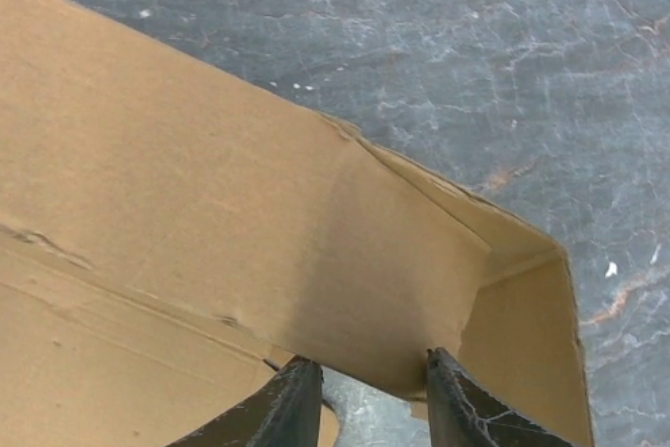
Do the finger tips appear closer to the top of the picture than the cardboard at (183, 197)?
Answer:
No.
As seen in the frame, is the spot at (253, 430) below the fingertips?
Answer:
Yes.
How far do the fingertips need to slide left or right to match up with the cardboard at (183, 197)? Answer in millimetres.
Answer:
Approximately 49 millimetres left.
